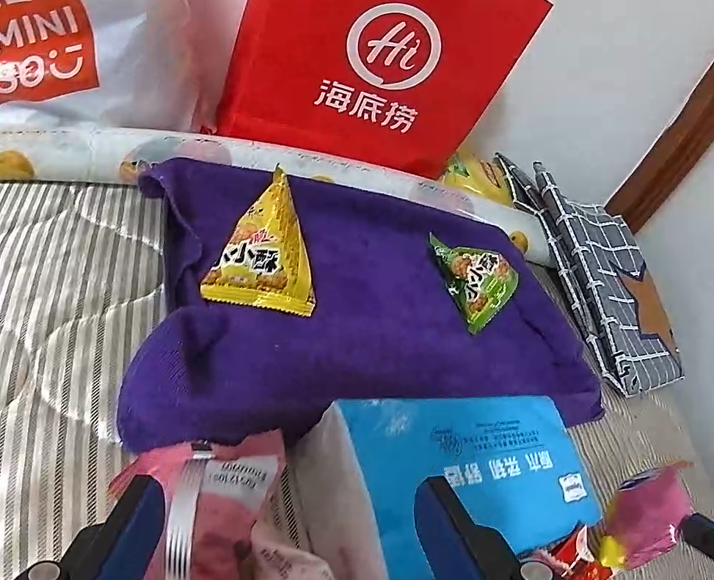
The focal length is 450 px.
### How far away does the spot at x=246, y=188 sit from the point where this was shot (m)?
About 0.326 m

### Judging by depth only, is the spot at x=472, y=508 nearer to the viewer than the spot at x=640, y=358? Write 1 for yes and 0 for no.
1

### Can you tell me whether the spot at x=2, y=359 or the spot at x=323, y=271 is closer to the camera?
The spot at x=2, y=359

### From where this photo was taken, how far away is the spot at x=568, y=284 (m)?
About 0.484 m

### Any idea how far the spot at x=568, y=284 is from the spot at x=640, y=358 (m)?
About 0.128 m

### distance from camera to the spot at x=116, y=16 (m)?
About 0.233 m

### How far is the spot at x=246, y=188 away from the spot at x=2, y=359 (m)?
About 0.208 m

